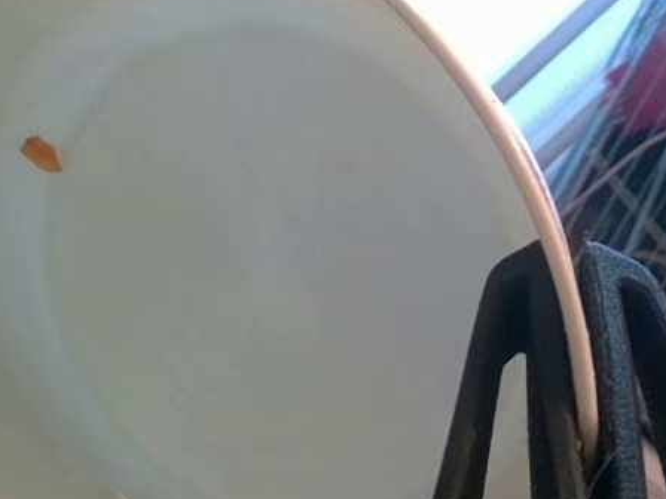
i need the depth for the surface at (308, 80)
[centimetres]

15.8

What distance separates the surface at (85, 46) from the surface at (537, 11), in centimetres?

156.7

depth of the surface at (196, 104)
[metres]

0.171

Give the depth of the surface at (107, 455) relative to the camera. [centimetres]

20.0

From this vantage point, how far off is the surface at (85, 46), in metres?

0.169

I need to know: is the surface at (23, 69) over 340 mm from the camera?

no

